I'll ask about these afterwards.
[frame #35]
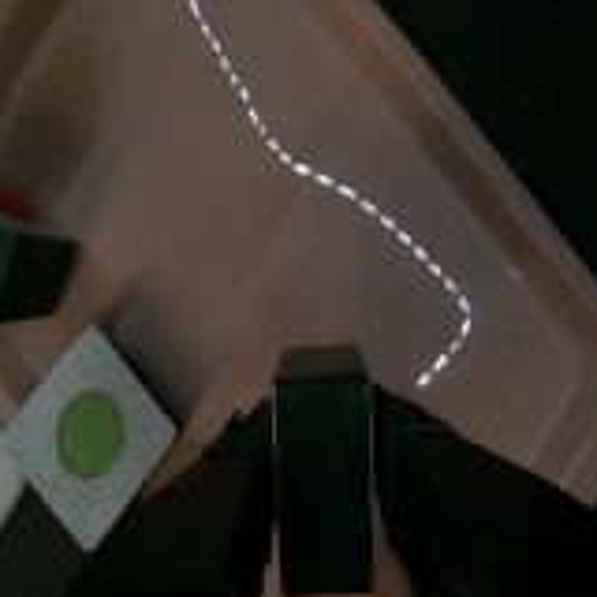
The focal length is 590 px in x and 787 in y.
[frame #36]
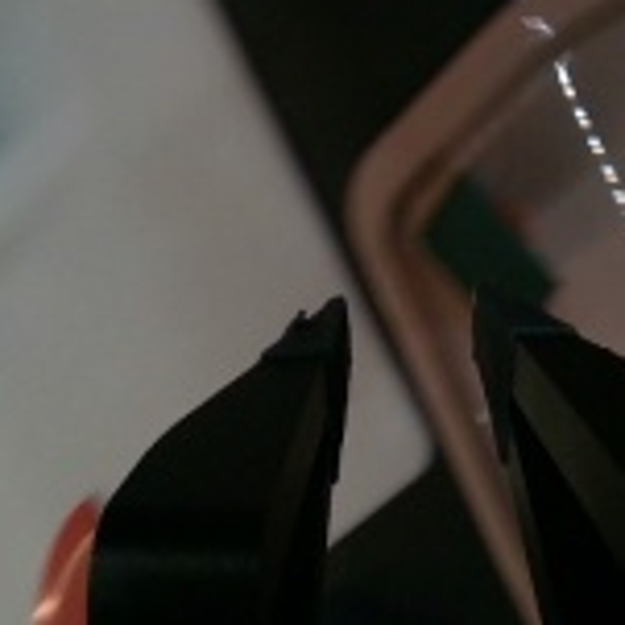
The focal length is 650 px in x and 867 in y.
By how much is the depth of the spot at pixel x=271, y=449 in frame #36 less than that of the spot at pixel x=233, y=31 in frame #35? 5.5 inches.
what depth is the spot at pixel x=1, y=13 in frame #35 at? About 8.5 inches.
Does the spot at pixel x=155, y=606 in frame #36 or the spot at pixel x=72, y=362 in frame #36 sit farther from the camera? The spot at pixel x=72, y=362 in frame #36.
